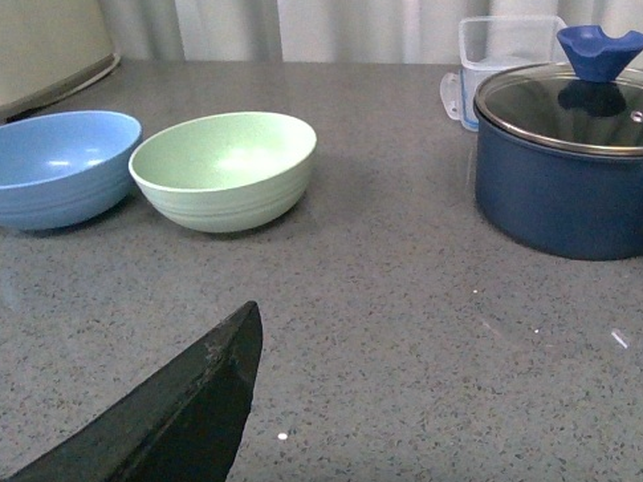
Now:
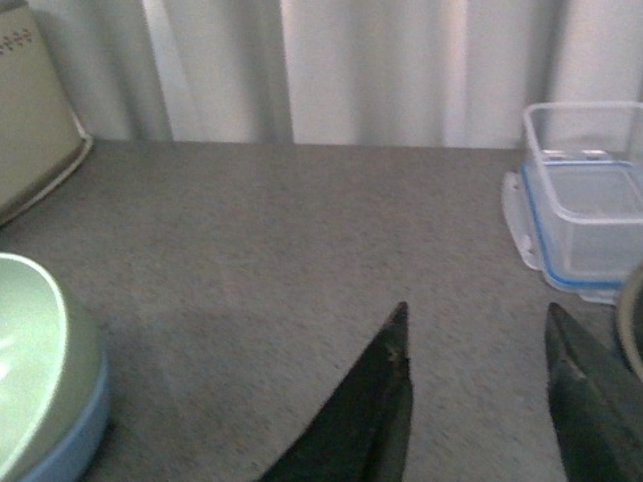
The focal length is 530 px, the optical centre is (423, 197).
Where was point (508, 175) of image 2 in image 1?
[448, 74]
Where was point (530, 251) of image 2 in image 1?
[455, 112]
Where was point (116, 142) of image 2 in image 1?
[138, 61]
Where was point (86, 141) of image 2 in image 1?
[115, 58]
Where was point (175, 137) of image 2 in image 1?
[187, 57]
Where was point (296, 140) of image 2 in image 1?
[284, 59]
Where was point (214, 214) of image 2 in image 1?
[216, 98]
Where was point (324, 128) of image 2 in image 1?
[307, 48]
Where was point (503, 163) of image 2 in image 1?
[449, 72]
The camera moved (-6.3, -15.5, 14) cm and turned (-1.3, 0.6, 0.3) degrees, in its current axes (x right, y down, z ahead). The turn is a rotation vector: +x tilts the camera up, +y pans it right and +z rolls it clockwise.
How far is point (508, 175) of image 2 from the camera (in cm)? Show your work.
Same point in image 1: (448, 74)
Lens distortion: small
Without the rotation = (448, 74) rotated by (1.3, -0.6, -0.3) degrees = (442, 61)
Parallax in y = 61 - 175 = -114 px
Pixels from centre = 61 - 197 = -136 px
Depth = (focal length · move down - pixels from centre · move ahead) / parallax = (530 · (-15.5) - (-136) · 14) / (-114) = (-8215 - (-1904)) / (-114) = -6311 / (-114) = 55.4 cm
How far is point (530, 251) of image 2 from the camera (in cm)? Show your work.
Same point in image 1: (455, 112)
Lens distortion: small
Without the rotation = (455, 112) rotated by (1.3, -0.6, -0.3) degrees = (449, 100)
Parallax in y = 100 - 251 = -151 px
Pixels from centre = 100 - 197 = -97 px
Depth = (focal length · move down - pixels from centre · move ahead) / parallax = (530 · (-15.5) - (-97) · 14) / (-151) = (-8215 - (-1358)) / (-151) = -6857 / (-151) = 45.4 cm
